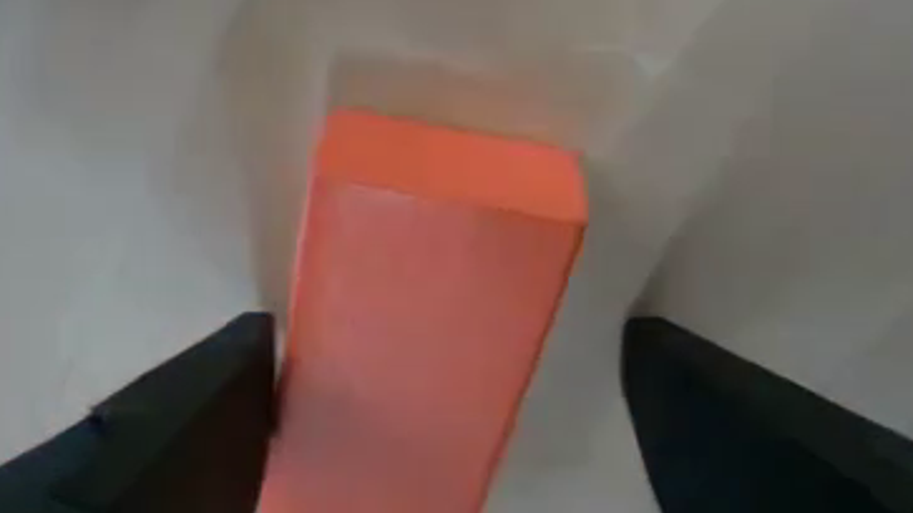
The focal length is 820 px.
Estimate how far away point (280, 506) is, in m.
0.102
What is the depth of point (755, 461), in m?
0.078
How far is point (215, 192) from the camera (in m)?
0.100
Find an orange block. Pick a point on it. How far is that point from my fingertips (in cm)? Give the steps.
Where the fingertips would meet: at (469, 356), depth ≈ 11.0 cm
Orange block: at (446, 217), depth ≈ 8.0 cm
Forward = object depth - fingertip depth = 8.0 - 11.0 = -3.0 cm
Right of the fingertips ≈ -0.5 cm
Down from the fingertips ≈ -1.9 cm
Distance = sqrt(forward^2 + right^2 + down^2) = sqrt((-3.0)^2 + (-0.5)^2 + (-1.9)^2) = 3.6 cm
